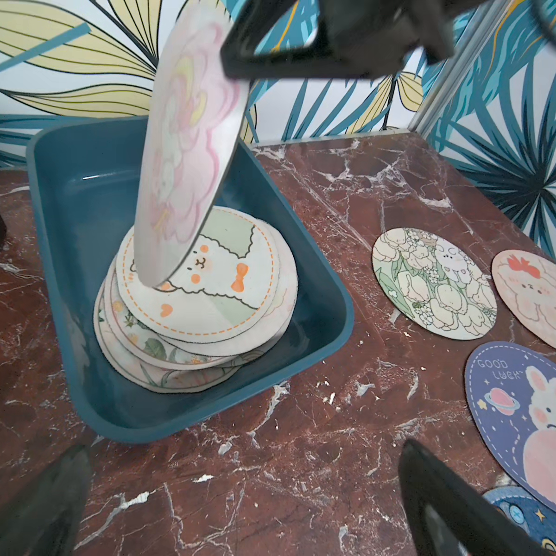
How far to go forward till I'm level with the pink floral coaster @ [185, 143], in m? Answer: About 0.129 m, forward only.
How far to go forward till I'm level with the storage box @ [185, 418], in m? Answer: About 0.088 m, forward only.
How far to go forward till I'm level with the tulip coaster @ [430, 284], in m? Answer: About 0.321 m, forward only.
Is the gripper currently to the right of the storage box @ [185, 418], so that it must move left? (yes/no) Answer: yes
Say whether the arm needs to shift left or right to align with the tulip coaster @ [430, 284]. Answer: Right, I think.
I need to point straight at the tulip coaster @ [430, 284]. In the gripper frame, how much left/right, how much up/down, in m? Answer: Shift 0.261 m to the right and 0.118 m down.
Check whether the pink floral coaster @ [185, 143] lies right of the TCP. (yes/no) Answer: no
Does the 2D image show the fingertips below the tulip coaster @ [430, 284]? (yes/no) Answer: Yes.
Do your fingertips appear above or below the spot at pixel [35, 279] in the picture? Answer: The fingertips appear below the spot at pixel [35, 279] in the picture.
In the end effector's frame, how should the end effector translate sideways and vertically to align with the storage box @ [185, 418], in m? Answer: The in-plane displacement from the gripper axis to the storage box @ [185, 418] amounts to 0.041 m to the left and 0.091 m down.
